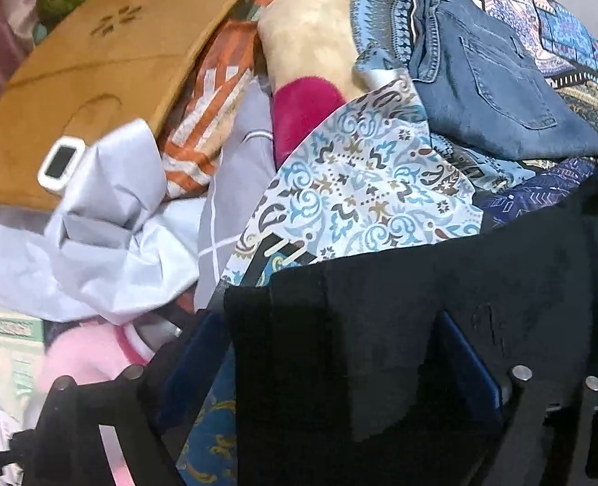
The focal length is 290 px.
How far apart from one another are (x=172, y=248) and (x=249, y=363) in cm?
11.4

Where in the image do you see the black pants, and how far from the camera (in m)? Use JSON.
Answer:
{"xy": [418, 307], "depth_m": 0.095}

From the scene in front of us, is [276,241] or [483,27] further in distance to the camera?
[483,27]

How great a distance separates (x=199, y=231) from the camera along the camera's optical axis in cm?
19.3

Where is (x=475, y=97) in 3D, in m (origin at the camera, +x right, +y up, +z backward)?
(0.161, 0.136, -0.206)

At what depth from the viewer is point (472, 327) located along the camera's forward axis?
0.09m

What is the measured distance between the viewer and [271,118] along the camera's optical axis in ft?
0.64

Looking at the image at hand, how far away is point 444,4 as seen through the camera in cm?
23.6

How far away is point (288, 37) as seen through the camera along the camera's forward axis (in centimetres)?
18.9

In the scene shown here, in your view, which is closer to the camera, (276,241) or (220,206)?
(276,241)

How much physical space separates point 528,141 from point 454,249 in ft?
0.66

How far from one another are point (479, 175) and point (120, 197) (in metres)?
0.26

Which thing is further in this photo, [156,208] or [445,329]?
[156,208]

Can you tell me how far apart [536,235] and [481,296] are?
0.155 feet

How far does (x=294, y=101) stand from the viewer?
17.4cm

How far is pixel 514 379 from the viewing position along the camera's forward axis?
5.6cm

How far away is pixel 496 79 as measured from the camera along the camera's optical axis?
22.5cm

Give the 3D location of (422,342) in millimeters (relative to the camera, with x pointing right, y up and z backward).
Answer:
(44, -37, -93)
